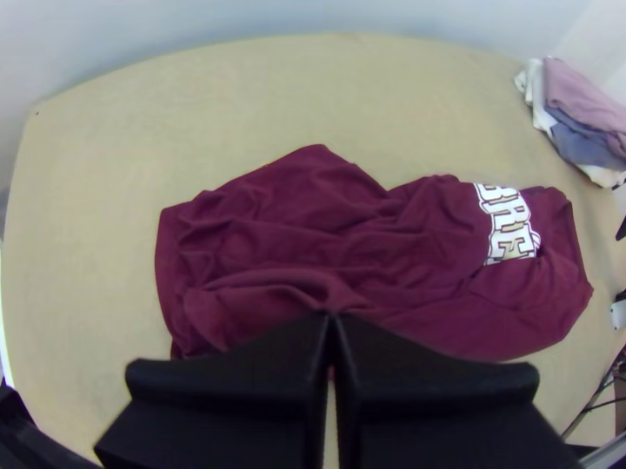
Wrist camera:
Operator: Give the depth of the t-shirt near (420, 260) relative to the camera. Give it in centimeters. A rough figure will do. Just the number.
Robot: 27
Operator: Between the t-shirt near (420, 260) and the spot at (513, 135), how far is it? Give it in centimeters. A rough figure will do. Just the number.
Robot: 38
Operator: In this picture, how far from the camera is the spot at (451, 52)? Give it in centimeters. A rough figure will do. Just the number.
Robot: 52
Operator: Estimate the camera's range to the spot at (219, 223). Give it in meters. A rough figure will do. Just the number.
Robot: 0.28
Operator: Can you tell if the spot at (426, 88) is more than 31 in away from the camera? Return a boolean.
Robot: false
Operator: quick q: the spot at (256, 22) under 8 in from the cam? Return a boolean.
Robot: false
